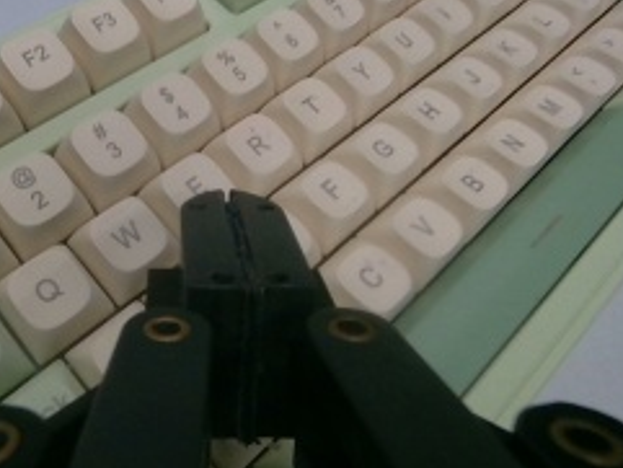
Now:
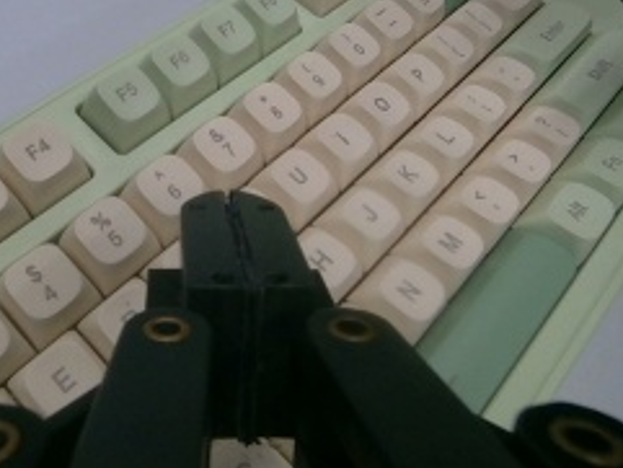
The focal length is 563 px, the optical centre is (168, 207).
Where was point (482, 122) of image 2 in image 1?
[578, 11]
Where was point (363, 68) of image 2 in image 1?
out of view
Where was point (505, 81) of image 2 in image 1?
out of view
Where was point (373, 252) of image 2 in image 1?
[477, 110]
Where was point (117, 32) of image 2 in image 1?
out of view
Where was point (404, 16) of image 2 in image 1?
out of view
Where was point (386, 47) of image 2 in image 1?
out of view
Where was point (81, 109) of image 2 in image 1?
out of view
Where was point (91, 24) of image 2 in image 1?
out of view
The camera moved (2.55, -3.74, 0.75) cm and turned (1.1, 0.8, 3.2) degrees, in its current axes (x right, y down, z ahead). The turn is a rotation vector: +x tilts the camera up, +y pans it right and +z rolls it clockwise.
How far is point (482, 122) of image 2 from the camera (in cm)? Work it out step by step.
Match in image 1: (578, 11)
Lens distortion: small
Corrected for the turn = (578, 11) rotated by (-1.1, -0.8, -3.2) degrees = (552, 3)
Disparity in y = 3 - 122 = -119 px
Pixels from centre = 3 - 207 = -204 px
Depth = (focal length * move down - pixels from centre * move ahead) / disparity = (563 * (-3.74) - (-204) * 0.75) / (-119) = (-2105.62 - (-153)) / (-119) = -1952.62 / (-119) = 16.4 cm
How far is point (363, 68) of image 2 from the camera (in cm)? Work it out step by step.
Match in image 1: out of view, so can't triangulate
Estimated depth ≈ 16.6 cm
